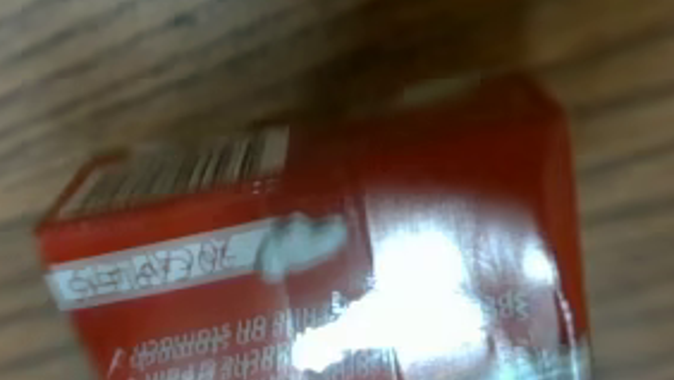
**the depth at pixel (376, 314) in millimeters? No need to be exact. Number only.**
103

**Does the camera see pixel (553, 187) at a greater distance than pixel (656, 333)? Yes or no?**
No.

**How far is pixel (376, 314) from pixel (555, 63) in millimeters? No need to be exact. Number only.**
50

